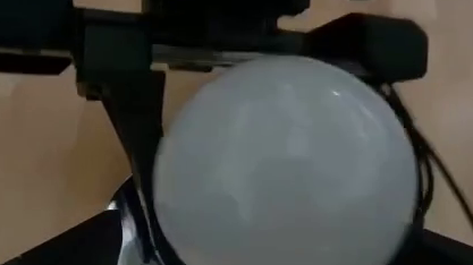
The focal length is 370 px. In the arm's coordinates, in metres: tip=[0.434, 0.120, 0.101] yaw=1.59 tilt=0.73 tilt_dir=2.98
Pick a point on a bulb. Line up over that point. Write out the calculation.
Bulb: at (284, 187)
Spot straight below the gripper: (242, 224)
Error right in the picture ~ 0.002 m
Error up in the picture ~ 0.003 m
Picture right, in the arm's axes = (cos(yaw), sin(yaw)) = (cos(1.59), sin(1.59)) = (-0.019, 1.000)
Picture up, in the arm's axes = (-sin(yaw), cos(yaw)) = (-1.000, -0.019)
Move = error right * picture right + error up * picture up = 0.002 * (-0.019, 1.000) + 0.003 * (-1.000, -0.019) = (-0.003, 0.002) m
New position = tip + move = (0.434, 0.120) + (-0.003, 0.002) = (0.431, 0.122) m
Distance to move = sqrt((-0.003)**2 + 0.002**2) = 0.004 m
Lined up already (within 0.02 m)? 0.004 < 0.02, so yes
